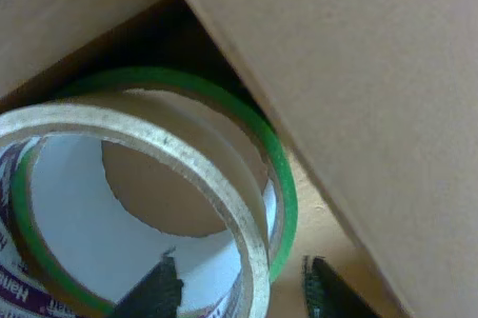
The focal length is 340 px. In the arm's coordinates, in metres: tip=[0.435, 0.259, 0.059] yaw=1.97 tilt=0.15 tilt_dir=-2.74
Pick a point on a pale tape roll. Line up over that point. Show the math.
Pale tape roll: at (40, 120)
Where the gripper would land: (243, 274)
Gap right in the picture ≈ -0.044 m
Gap up in the picture ≈ 0.045 m
Picture right, in the arm's axes = (cos(yaw), sin(yaw)) = (cos(1.97), sin(1.97)) = (-0.389, 0.921)
Picture up, in the arm's axes = (-sin(yaw), cos(yaw)) = (-0.921, -0.389)
Move = gap right × picture right + gap up × picture up = -0.044 × (-0.389, 0.921) + 0.045 × (-0.921, -0.389) = (-0.024, -0.058) m
Target = tip + move = (0.435, 0.259) + (-0.024, -0.058) = (0.411, 0.201) m
Length of the move = √((-0.024)² + (-0.058)²) = 0.063 m
Lined up before the move (within 0.02 m)? 0.063 ≥ 0.02, so no
